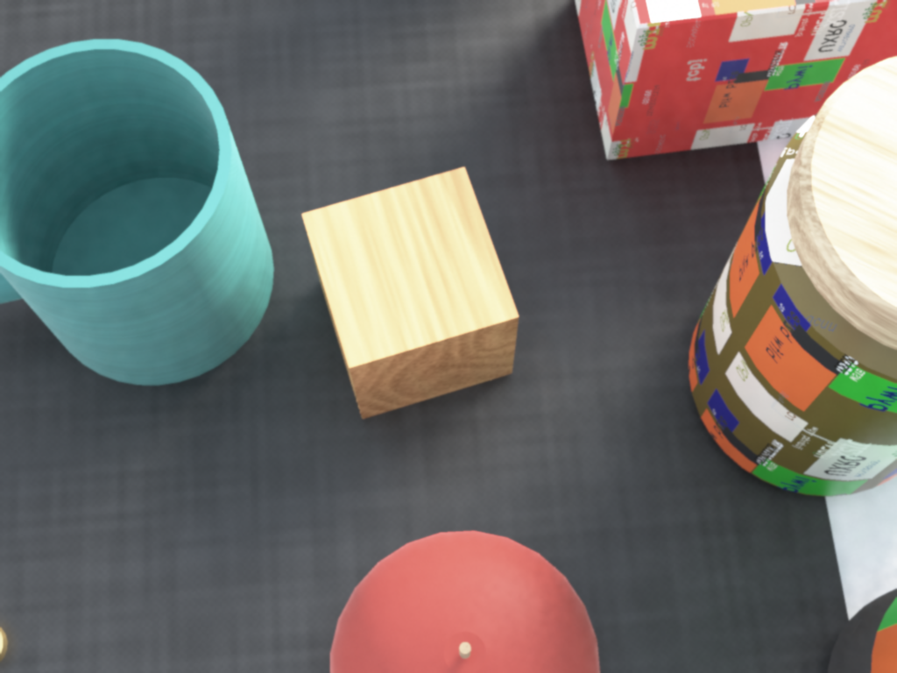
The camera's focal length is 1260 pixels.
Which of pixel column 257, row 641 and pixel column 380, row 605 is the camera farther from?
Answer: Pixel column 257, row 641 is the more distant one.
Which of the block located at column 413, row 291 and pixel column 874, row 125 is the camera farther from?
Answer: The block located at column 413, row 291 is the more distant one.
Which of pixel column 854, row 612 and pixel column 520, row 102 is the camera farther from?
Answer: Pixel column 520, row 102 is the more distant one.
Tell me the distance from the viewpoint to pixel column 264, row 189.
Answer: The camera is 15.6 inches from pixel column 264, row 189.
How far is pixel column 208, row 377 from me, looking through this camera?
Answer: Close to 14.8 inches.
